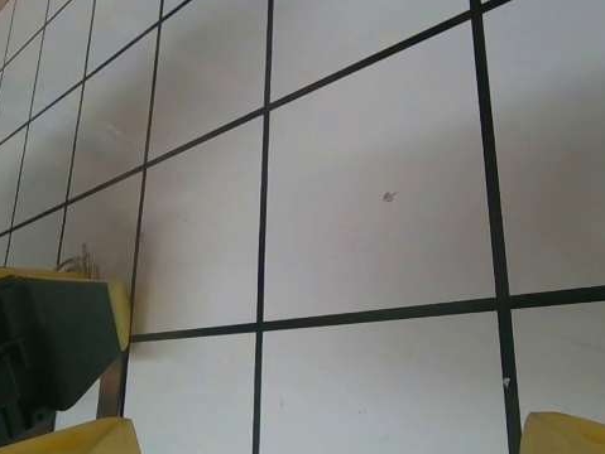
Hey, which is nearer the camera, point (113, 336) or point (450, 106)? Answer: point (450, 106)
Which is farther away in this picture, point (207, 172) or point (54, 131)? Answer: point (54, 131)
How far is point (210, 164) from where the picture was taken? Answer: 25.3 centimeters
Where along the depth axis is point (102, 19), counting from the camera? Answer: 39.1 centimeters
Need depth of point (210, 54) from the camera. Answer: 27.8 centimeters
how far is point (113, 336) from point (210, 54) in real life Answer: 15.6 centimeters
